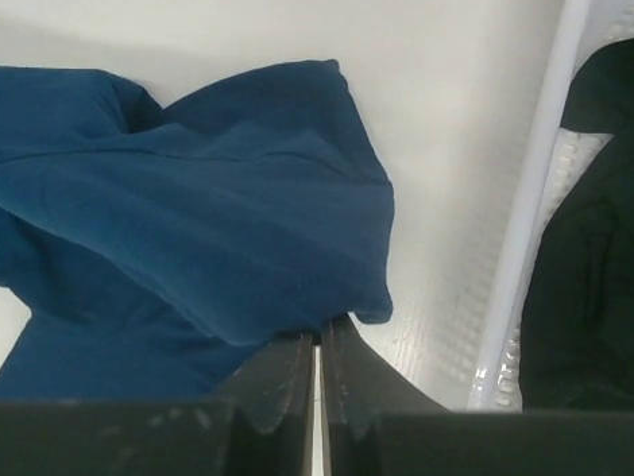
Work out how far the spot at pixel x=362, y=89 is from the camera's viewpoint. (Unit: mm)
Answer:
409
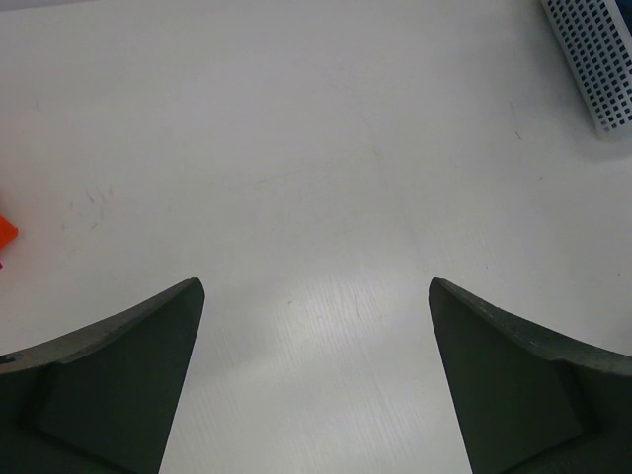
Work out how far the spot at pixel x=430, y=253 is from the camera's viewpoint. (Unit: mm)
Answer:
466
